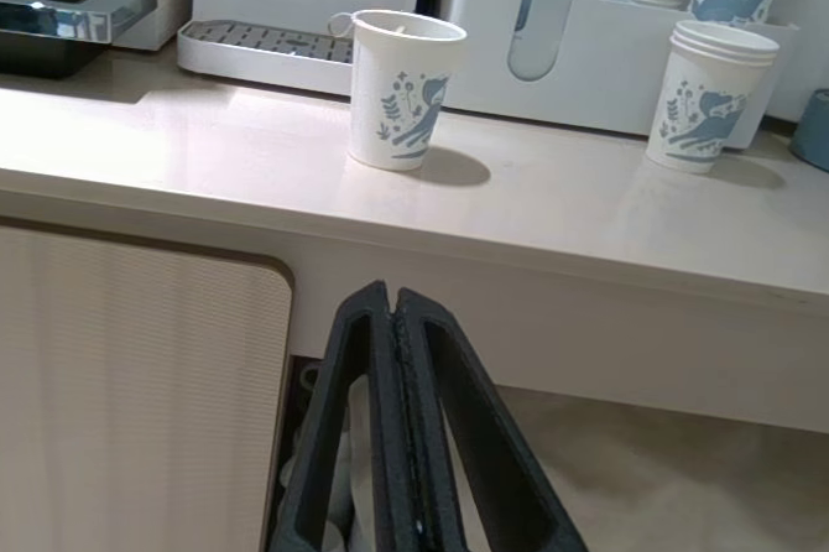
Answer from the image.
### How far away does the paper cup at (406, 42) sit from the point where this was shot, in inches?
19.2 inches

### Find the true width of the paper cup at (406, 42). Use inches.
2.3 inches

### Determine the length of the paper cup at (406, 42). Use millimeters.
106 millimeters

